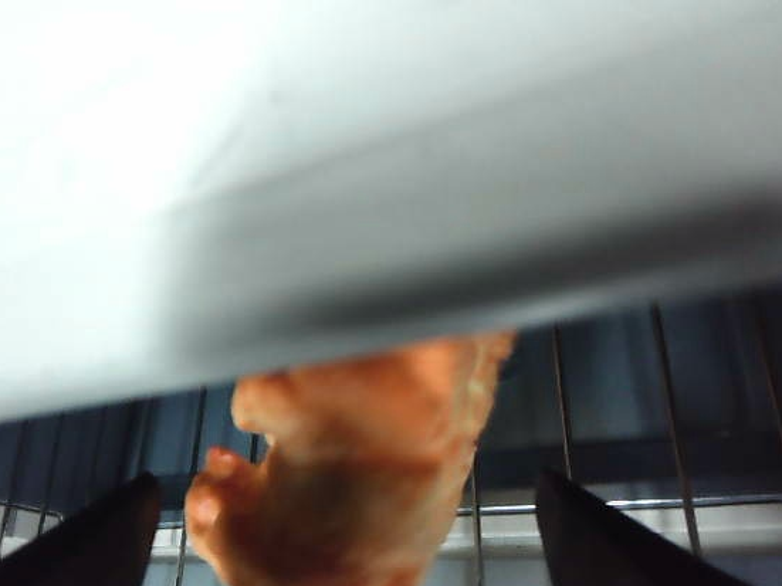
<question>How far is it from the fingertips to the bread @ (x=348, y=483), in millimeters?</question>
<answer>6</answer>
